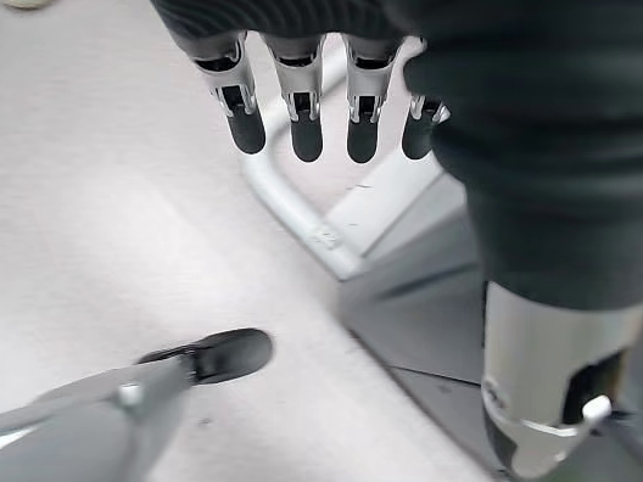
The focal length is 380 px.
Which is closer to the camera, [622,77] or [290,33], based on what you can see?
[622,77]

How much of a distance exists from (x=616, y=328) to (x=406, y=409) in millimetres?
580

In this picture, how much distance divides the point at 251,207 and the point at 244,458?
14.82 inches

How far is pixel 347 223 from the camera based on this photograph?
25.02 inches

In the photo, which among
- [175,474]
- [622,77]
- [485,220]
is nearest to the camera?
[622,77]

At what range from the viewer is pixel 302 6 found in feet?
0.245

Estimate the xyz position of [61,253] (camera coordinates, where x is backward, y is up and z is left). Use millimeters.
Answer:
(-574, -20, 365)

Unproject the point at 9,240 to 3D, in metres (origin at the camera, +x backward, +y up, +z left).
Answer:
(-0.571, -0.002, 0.432)

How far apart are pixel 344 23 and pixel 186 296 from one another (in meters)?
0.557

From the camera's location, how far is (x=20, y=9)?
2.171 feet

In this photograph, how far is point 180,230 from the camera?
60.3 cm

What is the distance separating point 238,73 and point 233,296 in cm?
48.2

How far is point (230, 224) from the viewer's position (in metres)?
0.614

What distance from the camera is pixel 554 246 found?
59 mm

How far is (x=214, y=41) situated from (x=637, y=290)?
0.357 ft

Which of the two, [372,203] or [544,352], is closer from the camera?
[544,352]

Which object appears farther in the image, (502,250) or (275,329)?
(275,329)

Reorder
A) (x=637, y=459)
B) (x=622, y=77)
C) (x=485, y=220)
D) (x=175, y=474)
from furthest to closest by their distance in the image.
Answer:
(x=175, y=474), (x=637, y=459), (x=485, y=220), (x=622, y=77)

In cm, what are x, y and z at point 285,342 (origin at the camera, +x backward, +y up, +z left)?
(-58.1, -15.7, 5.5)

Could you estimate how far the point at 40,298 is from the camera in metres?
0.555

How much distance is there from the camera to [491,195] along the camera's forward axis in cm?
6.2

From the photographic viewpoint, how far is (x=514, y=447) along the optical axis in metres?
0.090

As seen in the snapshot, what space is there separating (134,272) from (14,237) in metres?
0.164
